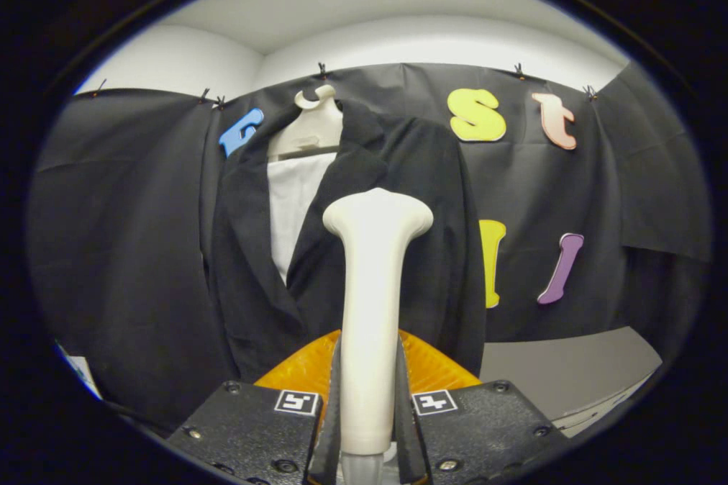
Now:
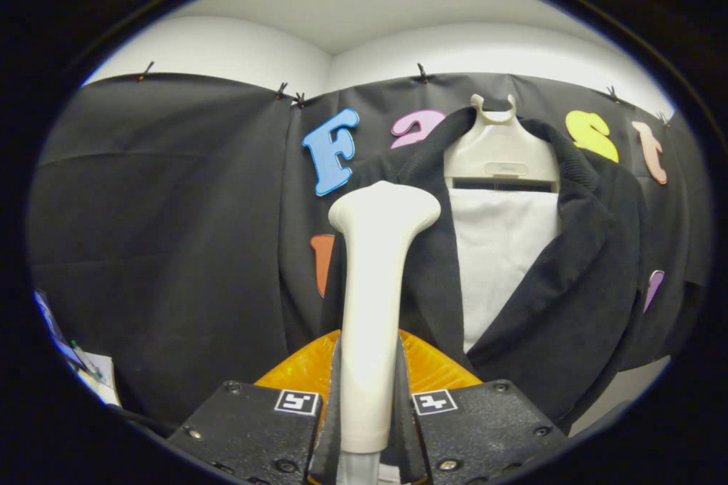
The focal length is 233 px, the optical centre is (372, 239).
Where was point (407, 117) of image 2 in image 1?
hidden
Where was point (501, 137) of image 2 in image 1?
[312, 118]
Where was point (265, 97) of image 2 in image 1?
[189, 103]
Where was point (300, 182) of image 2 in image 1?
[216, 176]
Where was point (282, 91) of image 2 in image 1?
[204, 96]
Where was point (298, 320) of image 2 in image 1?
[218, 300]
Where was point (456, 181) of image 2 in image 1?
[280, 157]
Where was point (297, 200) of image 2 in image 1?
[213, 193]
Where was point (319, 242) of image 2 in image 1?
hidden
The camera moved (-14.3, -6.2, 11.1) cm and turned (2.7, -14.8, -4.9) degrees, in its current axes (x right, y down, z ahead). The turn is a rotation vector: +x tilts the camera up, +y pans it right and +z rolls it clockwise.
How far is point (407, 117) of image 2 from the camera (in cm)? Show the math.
In image 1: hidden, so can't triangulate
Estimated depth: about 68.2 cm
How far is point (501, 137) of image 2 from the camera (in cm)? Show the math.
In image 1: (312, 118)
Lens distortion: too large to triangulate
Estimated depth: about 21.4 cm
